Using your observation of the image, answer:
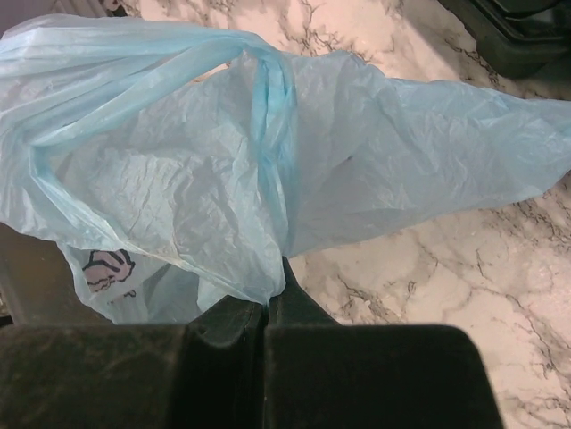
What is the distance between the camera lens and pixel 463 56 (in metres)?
0.345

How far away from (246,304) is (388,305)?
0.321 meters

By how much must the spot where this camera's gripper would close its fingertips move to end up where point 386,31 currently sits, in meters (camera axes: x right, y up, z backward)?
(0.113, 0.218, -0.226)

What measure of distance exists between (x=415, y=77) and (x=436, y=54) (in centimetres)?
2.9

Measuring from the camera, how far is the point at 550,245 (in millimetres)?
319

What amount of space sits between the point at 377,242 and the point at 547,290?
0.160 m

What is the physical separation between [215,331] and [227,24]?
18.76 inches

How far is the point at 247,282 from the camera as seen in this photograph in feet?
0.358

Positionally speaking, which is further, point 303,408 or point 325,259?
point 325,259

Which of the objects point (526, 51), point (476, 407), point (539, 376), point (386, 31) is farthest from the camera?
point (386, 31)

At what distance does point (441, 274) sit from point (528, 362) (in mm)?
110

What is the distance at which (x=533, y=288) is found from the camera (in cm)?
32.5

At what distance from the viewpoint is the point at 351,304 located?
0.396 metres

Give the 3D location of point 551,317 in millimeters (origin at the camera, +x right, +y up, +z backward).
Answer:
(244, -94, -320)

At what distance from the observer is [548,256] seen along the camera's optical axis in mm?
320

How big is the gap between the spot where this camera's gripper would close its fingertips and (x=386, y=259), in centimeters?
25.8

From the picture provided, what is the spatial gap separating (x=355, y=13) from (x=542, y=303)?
0.353 meters

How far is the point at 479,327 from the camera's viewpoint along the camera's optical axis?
34.4cm

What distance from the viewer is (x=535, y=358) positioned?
0.325m

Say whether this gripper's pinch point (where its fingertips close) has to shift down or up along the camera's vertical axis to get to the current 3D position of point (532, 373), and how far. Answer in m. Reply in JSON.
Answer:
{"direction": "down", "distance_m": 0.128}

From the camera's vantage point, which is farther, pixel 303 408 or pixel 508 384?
pixel 508 384

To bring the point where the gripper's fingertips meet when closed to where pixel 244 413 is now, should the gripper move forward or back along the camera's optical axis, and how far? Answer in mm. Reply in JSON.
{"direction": "back", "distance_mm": 83}

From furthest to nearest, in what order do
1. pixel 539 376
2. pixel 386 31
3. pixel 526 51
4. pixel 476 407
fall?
pixel 386 31 → pixel 539 376 → pixel 526 51 → pixel 476 407

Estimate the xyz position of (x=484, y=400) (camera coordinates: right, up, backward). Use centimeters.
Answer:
(1.7, -1.6, -2.9)

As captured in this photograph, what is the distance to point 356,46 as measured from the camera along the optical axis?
0.388 metres

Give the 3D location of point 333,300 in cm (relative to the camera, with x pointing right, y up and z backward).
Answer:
(5.2, -9.7, -40.5)

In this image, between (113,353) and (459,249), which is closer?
(113,353)
